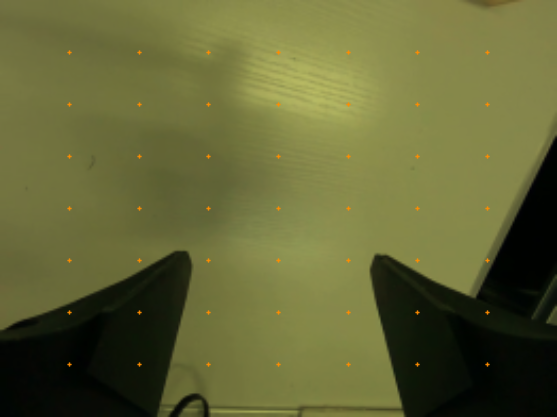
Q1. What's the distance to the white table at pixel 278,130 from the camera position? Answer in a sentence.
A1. Its depth is about 256 millimeters.

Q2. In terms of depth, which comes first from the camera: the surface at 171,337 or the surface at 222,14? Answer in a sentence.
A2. It's the surface at 171,337.

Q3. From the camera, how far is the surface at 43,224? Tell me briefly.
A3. About 252 millimeters.

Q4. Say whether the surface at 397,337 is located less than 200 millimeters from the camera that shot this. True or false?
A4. true

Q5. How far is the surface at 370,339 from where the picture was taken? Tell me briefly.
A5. Maybe 351 millimeters.

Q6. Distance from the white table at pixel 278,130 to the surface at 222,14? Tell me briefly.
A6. Around 85 millimeters.

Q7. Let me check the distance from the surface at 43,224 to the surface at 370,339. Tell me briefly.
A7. About 310 millimeters.

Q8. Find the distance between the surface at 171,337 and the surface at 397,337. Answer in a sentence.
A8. That's roughly 80 millimeters.

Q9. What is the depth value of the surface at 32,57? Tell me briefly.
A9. About 213 millimeters from the camera.

